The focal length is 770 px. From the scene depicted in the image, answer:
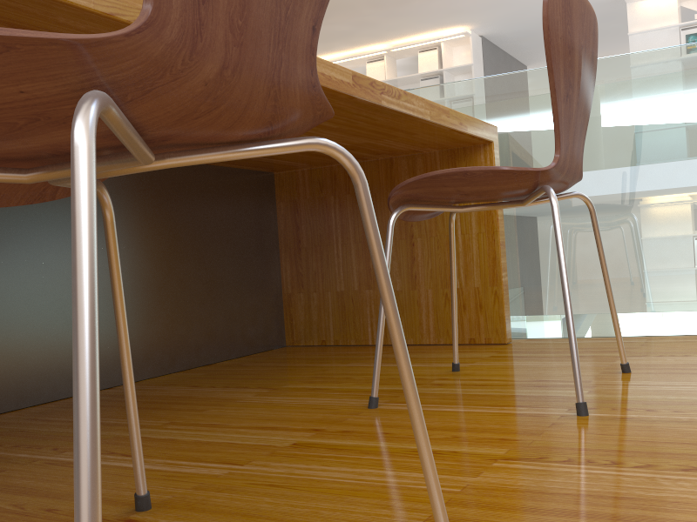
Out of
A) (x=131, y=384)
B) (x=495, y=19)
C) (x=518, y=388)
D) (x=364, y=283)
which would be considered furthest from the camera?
(x=495, y=19)

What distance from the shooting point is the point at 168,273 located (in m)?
2.01

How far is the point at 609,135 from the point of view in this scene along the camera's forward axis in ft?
6.92

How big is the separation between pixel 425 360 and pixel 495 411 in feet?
2.20

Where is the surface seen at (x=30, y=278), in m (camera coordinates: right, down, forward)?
(-0.67, 0.04, 1.64)

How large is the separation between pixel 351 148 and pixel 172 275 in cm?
58

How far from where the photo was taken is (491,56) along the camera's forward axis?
9.20 metres

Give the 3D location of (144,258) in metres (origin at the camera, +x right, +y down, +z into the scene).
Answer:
(-0.51, -0.01, 1.94)

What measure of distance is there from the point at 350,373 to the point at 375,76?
25.8ft

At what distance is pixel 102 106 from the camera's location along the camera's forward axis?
0.41m

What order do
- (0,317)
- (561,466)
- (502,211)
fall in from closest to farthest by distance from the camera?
(561,466), (0,317), (502,211)

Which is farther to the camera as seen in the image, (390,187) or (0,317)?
(390,187)

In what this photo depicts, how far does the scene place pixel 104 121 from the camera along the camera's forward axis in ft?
1.48

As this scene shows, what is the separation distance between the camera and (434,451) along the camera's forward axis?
1.02m

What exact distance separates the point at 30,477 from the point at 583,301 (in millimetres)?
1562

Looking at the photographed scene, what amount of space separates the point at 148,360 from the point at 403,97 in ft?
2.98

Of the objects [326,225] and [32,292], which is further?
[326,225]

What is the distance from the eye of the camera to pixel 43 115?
0.46 meters

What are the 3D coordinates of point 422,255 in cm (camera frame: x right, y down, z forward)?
(22, -2, 223)

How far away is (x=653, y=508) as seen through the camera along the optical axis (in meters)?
0.74

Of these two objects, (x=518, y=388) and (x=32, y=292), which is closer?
(x=518, y=388)

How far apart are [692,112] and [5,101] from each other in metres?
1.95

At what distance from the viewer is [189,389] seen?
1.71 m
